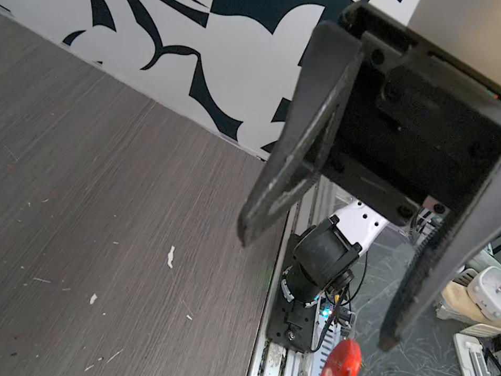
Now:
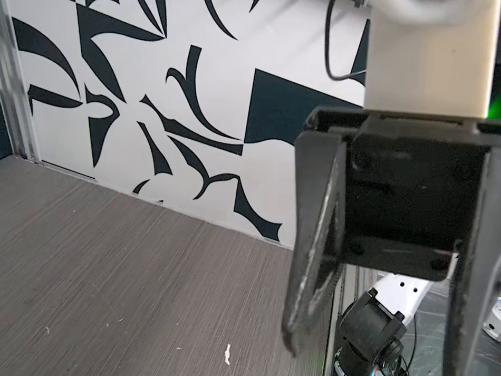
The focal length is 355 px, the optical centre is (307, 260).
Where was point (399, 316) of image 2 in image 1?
[357, 247]
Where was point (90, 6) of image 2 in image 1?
out of view
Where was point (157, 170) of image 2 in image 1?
[96, 21]
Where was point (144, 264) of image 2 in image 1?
[76, 139]
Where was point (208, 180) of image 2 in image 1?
[160, 48]
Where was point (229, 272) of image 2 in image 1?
[178, 167]
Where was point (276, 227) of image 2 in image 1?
[235, 124]
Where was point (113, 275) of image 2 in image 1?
[36, 144]
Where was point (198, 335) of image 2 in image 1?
[139, 232]
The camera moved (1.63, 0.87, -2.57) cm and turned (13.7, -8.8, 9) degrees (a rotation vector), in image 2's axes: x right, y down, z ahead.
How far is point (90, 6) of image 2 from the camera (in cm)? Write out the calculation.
In image 1: out of view, so can't triangulate
Depth by eye ≈ 61.5 cm
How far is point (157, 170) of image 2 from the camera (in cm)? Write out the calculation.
In image 1: (96, 21)
Lens distortion: small, but non-square pixels can throw off triangulation
Depth by eye ≈ 78.0 cm
